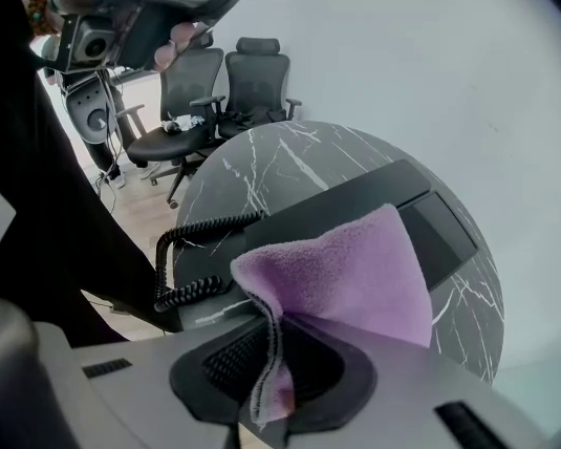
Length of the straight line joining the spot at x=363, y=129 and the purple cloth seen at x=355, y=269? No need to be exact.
Around 36 inches
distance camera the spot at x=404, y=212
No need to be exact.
Around 5 inches
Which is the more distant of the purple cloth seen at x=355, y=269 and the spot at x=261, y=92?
The spot at x=261, y=92
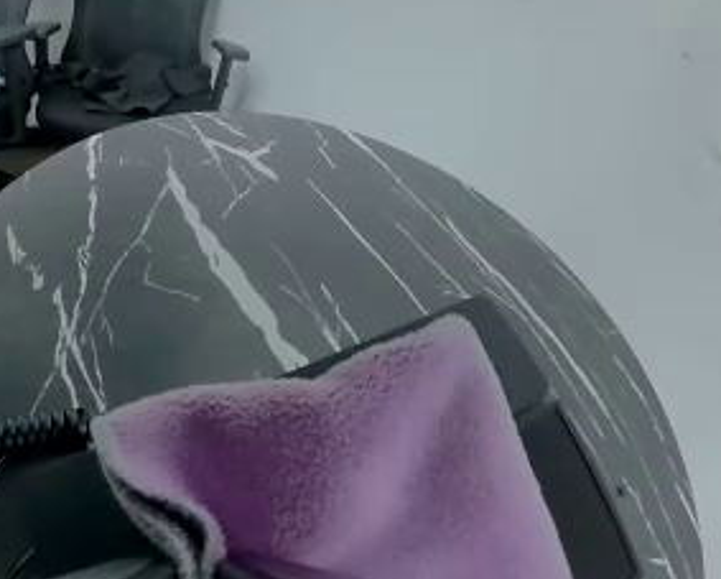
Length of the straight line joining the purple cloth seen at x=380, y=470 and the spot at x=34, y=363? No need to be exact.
Around 6 inches
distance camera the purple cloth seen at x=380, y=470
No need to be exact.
Around 4 inches
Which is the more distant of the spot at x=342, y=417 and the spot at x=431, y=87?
The spot at x=431, y=87
